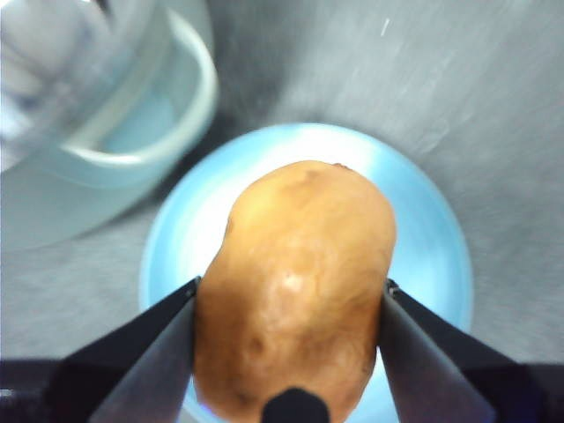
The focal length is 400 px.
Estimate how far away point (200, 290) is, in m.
0.113
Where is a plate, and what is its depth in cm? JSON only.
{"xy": [429, 268], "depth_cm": 26.7}
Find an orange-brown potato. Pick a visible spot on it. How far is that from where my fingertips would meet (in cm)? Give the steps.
Where the fingertips would meet: at (288, 286), depth ≈ 13.4 cm
Orange-brown potato: at (288, 297), depth ≈ 9.2 cm
Ahead = object depth − fingertip depth = 9.2 − 13.4 = -4.2 cm
Right of the fingertips ≈ 0.0 cm
Down from the fingertips ≈ -0.6 cm
Total distance = √(ahead² + right² + down²) = √((-4.2)² + 0.0² + (-0.6)²) = 4.2 cm
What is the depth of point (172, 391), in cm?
10.1
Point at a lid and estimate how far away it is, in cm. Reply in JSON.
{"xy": [69, 50], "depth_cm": 15.1}
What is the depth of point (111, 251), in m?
0.269
